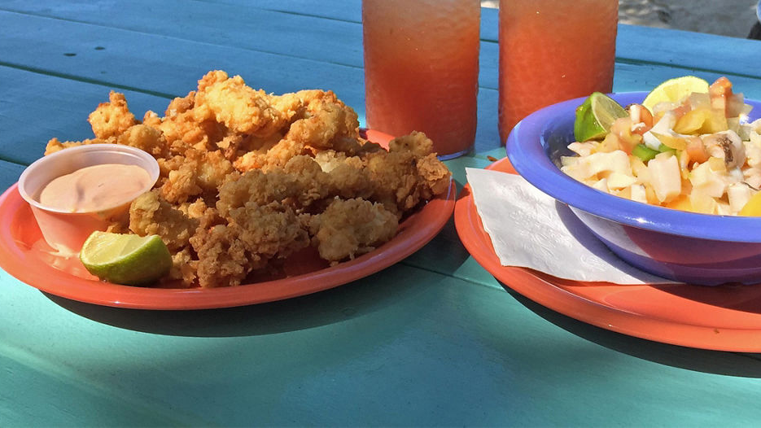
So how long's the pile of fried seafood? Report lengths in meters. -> 0.213
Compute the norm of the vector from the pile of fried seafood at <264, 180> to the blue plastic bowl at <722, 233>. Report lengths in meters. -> 0.231
